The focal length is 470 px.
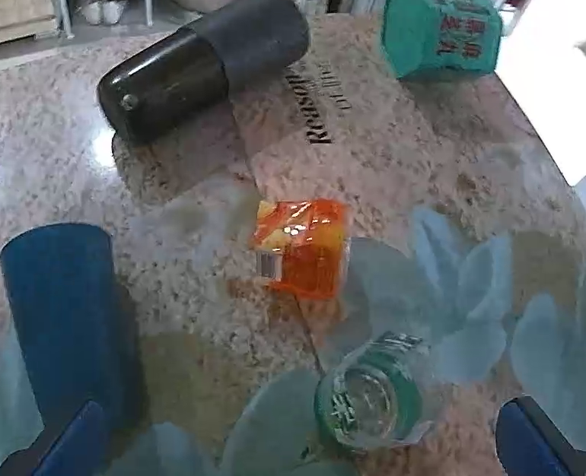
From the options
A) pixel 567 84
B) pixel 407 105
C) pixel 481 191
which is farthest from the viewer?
pixel 567 84

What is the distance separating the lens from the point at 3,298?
29.1 cm

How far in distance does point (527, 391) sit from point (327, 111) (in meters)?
0.30

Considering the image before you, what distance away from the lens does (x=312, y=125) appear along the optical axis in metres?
0.41

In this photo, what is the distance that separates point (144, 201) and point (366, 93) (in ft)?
0.77

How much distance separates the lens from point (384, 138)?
415mm

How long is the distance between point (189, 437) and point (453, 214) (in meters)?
0.28

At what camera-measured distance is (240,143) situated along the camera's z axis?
385mm

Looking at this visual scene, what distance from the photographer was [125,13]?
59.89 inches

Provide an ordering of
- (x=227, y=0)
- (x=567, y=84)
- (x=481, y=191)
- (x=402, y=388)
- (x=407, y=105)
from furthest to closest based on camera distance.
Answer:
(x=567, y=84) > (x=227, y=0) > (x=407, y=105) > (x=481, y=191) > (x=402, y=388)

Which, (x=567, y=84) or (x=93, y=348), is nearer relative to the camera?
(x=93, y=348)

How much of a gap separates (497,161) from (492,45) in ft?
0.39

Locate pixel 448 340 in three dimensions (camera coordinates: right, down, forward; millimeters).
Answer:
(117, 76, 332)

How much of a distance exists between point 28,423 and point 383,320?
26.0cm

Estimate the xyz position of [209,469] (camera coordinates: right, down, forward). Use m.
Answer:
(-0.053, 0.144, 0.264)

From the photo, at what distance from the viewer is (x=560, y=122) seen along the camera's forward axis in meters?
1.69

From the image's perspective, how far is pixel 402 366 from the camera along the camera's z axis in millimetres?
236

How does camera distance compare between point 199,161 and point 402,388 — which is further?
point 199,161

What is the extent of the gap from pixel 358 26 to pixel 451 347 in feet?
1.20

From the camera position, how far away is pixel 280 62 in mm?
385

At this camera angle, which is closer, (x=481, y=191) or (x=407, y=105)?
(x=481, y=191)

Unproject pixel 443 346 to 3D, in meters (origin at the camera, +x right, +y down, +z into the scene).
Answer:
(0.112, 0.080, 0.328)

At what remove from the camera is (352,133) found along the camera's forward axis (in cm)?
41.0
